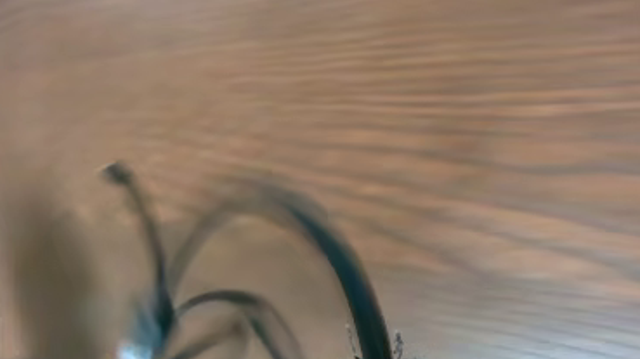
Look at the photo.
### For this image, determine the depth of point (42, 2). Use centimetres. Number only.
60.7

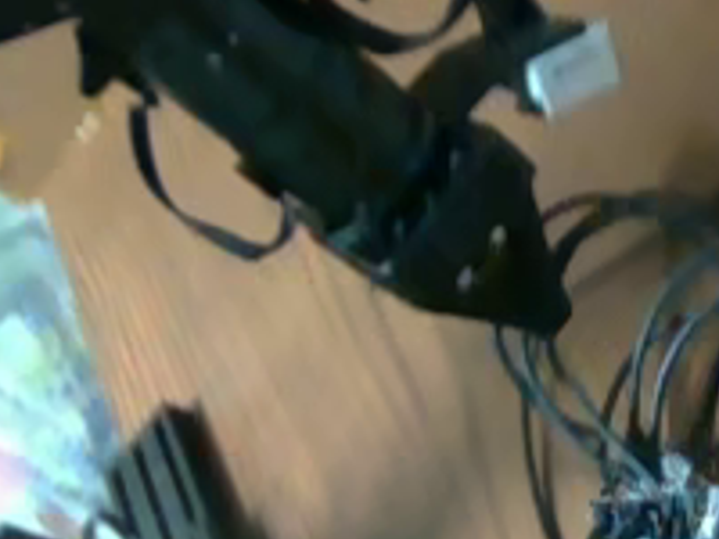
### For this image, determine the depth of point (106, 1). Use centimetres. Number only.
35.5

